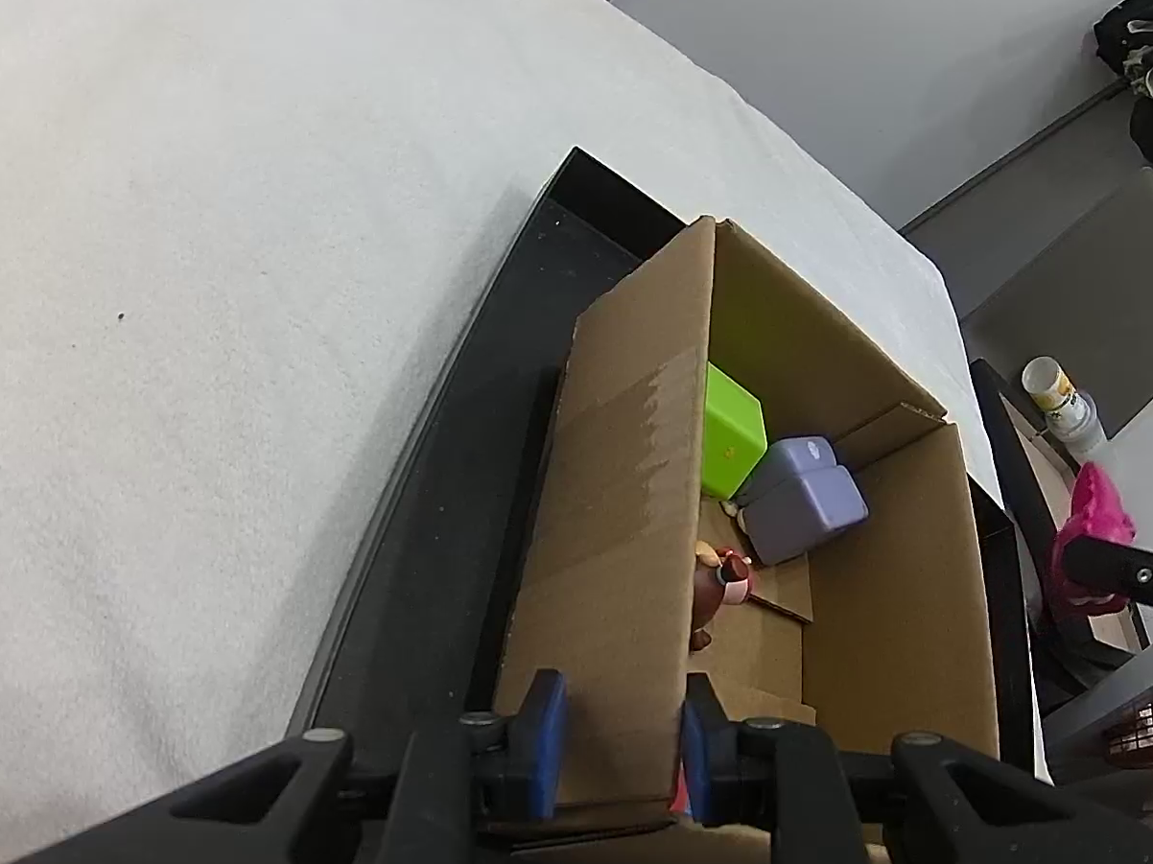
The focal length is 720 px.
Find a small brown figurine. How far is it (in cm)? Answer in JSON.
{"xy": [716, 585], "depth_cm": 26.1}
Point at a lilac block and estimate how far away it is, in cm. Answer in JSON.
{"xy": [801, 504], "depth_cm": 29.4}
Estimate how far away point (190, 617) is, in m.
0.174
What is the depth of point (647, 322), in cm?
22.2
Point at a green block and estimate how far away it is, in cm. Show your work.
Pixel: (729, 442)
Edges: (732, 494), (738, 382)
Apparent size = √((738 − 732)² + (494 − 382)²) = 112 px
Physical size ≈ 4.5 cm
Depth = focal length × physical size ÷ apparent size = 720 × 4.5 ÷ 112 = 28.9 cm
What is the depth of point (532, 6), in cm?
47.1
